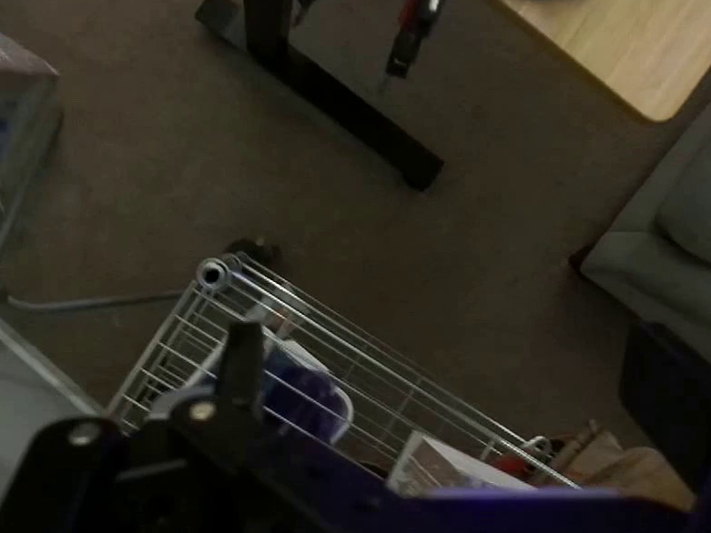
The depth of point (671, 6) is two feet.
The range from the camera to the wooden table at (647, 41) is two feet.
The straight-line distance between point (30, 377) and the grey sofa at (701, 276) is five feet.
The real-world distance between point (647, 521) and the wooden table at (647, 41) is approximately two feet.
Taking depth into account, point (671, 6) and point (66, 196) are four feet apart.
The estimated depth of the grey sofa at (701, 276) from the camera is five feet.
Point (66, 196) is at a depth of five feet.
